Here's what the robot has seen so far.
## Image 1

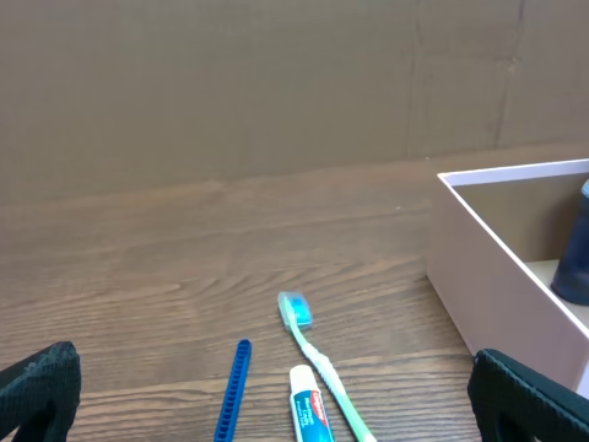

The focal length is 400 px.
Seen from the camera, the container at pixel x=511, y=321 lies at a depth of 23.9 cm.
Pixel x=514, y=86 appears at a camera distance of 59.0 cm.
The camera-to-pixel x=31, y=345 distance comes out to 33.3 cm.
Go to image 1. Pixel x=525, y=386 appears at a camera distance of 7.7 cm.
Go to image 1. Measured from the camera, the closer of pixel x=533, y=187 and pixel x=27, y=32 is pixel x=533, y=187.
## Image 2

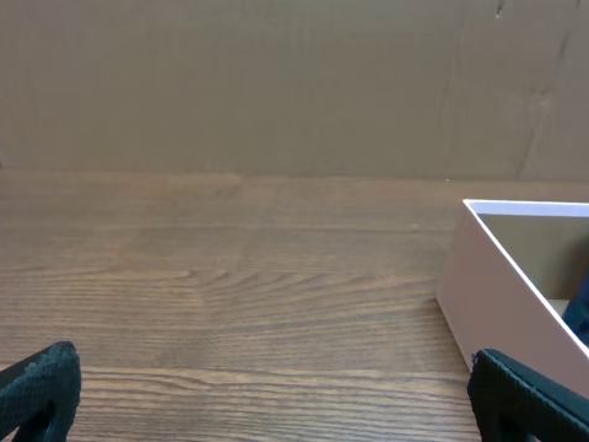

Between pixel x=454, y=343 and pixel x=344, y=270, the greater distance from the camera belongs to pixel x=344, y=270.
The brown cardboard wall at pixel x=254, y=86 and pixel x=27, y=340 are 39.9 cm apart.
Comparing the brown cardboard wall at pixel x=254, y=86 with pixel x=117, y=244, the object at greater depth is the brown cardboard wall at pixel x=254, y=86.
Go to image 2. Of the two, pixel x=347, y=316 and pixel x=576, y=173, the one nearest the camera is pixel x=347, y=316.
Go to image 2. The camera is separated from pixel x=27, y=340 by 30.8 cm.
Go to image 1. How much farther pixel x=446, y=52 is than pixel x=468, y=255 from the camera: 26.7 cm.
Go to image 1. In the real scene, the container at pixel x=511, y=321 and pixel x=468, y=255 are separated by 5.9 cm, point to point.
